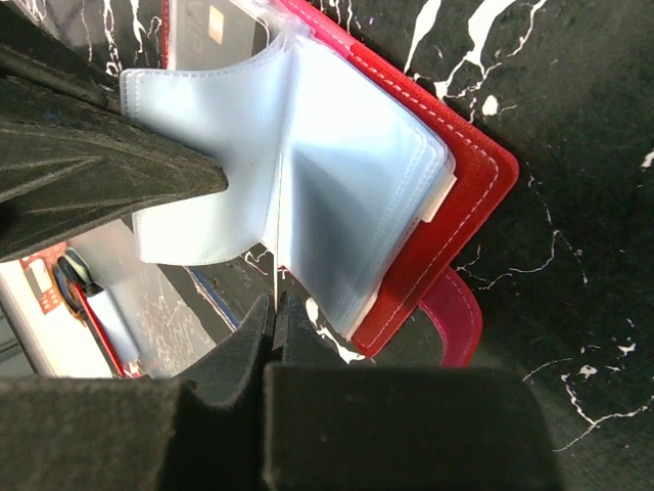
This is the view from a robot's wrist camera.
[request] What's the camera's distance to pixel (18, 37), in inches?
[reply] 4 in
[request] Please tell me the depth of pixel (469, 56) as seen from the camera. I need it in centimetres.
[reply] 11 cm
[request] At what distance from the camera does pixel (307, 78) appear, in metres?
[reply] 0.14 m
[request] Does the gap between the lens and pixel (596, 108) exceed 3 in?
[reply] yep
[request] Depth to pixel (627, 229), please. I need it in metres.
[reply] 0.10 m
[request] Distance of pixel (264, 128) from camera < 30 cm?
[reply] yep
